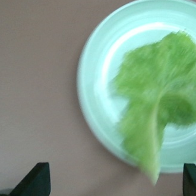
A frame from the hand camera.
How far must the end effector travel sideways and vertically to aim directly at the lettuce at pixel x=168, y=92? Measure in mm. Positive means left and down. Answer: (-52, -51)
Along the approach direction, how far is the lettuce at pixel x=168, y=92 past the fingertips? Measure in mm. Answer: 96
